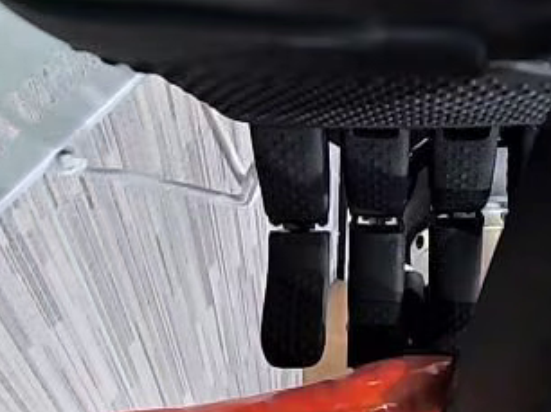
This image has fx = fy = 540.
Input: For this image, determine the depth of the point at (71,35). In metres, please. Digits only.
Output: 0.070
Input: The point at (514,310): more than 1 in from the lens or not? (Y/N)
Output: Y.
